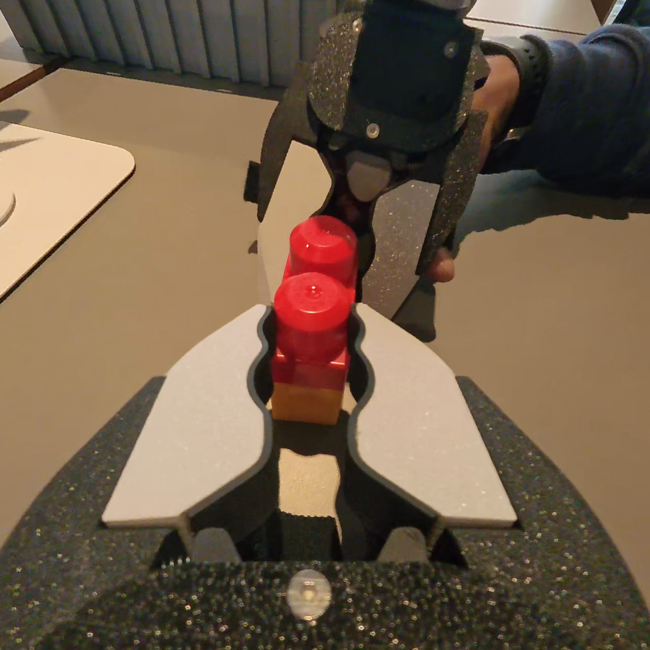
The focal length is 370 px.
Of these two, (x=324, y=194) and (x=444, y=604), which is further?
(x=324, y=194)

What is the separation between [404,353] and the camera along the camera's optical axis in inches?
4.02

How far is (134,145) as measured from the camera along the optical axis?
0.314 meters

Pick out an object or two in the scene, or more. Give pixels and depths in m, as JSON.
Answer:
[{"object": "red block", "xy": [313, 310], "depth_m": 0.121}, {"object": "orange block", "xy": [304, 403], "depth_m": 0.157}]

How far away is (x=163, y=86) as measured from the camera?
38.1 centimetres

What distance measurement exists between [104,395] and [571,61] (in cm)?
33.2

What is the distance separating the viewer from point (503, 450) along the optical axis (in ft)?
0.241

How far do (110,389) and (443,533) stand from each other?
0.175 metres

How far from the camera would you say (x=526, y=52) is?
23.9 centimetres

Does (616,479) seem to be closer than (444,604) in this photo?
No

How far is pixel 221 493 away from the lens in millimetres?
63

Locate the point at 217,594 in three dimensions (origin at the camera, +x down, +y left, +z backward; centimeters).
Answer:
(3.6, 1.4, -4.6)

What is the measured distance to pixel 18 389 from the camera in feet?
0.580

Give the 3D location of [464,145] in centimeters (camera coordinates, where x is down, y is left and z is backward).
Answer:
(-7.8, -6.0, -16.8)

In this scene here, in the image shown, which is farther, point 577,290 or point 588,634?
point 577,290

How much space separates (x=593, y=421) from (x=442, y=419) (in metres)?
0.157

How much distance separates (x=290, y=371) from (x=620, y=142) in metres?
0.289

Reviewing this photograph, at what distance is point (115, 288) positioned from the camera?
22.0 cm
